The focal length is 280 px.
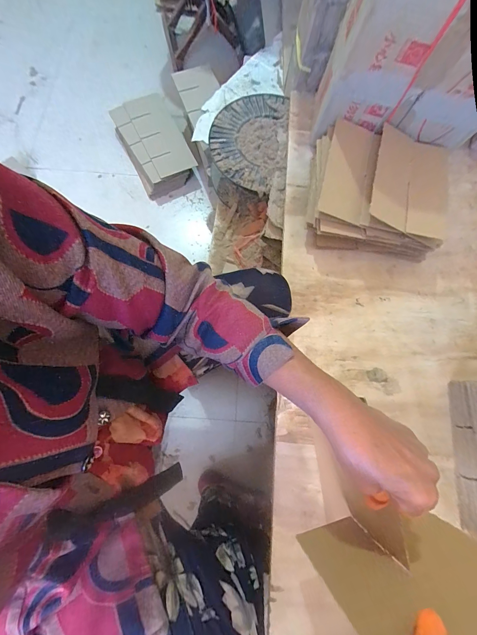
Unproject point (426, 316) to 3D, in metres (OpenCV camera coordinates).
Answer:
(0.354, -0.002, 0.524)

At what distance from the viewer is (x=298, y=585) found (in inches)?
16.11

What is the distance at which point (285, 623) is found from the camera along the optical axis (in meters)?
0.396

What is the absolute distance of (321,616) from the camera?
0.398m

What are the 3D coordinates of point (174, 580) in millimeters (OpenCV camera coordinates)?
(-78, 319, 338)

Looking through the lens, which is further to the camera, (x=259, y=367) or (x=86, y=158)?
(x=86, y=158)

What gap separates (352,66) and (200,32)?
0.862 metres

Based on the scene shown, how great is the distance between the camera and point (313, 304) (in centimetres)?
51.8

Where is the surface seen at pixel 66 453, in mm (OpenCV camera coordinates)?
(-120, 95, 194)

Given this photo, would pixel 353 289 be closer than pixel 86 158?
Yes

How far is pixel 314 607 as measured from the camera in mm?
400

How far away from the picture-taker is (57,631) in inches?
11.67

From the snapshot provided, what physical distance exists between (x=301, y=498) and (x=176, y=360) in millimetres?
292

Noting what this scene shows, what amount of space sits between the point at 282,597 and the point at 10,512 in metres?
0.432

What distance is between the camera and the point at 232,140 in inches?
23.33

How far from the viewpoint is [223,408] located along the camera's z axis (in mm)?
788

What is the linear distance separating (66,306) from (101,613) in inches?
13.82

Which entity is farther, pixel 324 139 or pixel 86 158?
pixel 86 158

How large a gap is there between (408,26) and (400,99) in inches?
3.93

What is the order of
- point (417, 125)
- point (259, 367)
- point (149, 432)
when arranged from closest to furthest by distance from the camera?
point (259, 367) < point (149, 432) < point (417, 125)

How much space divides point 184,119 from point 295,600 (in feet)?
4.016

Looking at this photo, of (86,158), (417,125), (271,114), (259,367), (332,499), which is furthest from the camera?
(86,158)

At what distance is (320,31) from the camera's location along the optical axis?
50.7 centimetres
